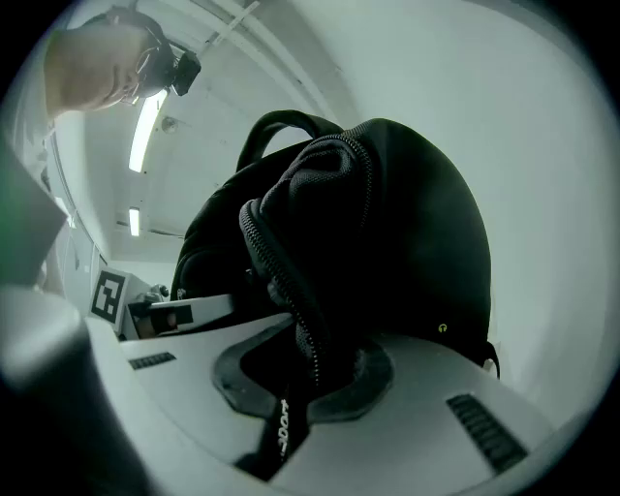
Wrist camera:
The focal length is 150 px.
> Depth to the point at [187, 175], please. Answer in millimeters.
around 2014 millimeters
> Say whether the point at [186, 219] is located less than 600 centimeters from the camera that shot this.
yes
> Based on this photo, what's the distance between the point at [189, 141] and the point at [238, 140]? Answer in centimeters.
around 75.5 centimeters
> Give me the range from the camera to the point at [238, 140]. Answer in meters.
around 1.818 meters
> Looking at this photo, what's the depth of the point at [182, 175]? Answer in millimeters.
around 1963 millimeters
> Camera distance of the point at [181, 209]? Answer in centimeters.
around 270.7 centimeters
